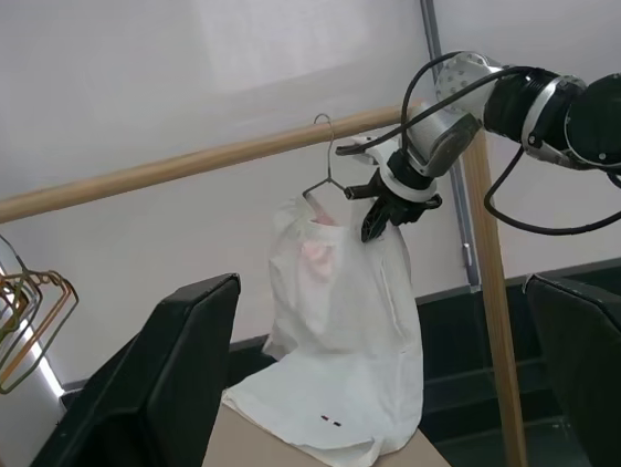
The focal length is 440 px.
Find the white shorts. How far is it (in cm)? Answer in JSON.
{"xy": [338, 333], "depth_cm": 60.6}
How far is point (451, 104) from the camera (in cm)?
42.6
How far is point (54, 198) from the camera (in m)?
0.573
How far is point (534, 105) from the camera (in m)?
0.362
